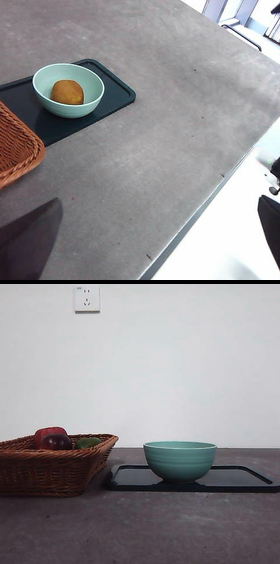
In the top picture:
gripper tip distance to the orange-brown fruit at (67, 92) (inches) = 16
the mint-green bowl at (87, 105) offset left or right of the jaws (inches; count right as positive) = -5
